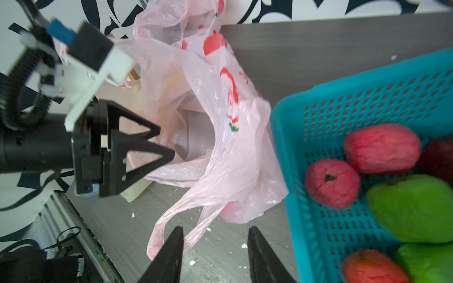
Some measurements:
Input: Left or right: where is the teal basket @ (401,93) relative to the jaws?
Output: right
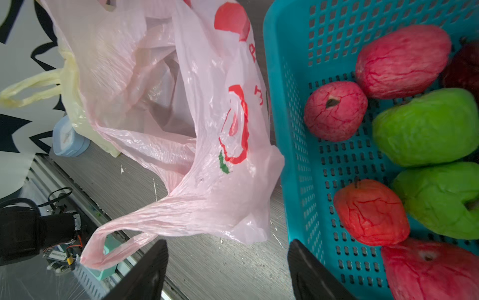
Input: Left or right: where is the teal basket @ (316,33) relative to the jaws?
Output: right
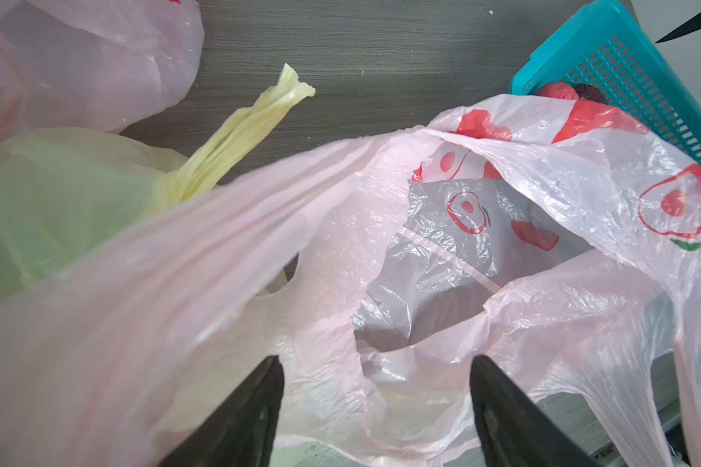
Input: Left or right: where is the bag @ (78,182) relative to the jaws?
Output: left
